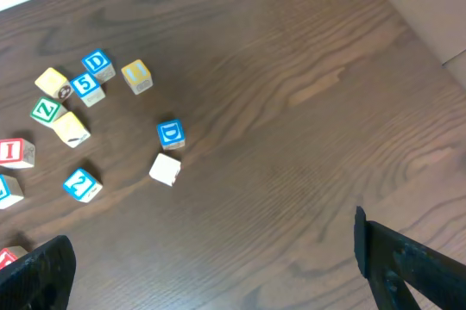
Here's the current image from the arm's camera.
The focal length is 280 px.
L/R offset to the blue-faced cube near [82, 185]: Left by 15.7 centimeters
gripper advance to level with the pale yellow-faced cube near [68, 127]: 26.9 centimeters
the pale yellow-faced cube near [68, 127] L/R: Left
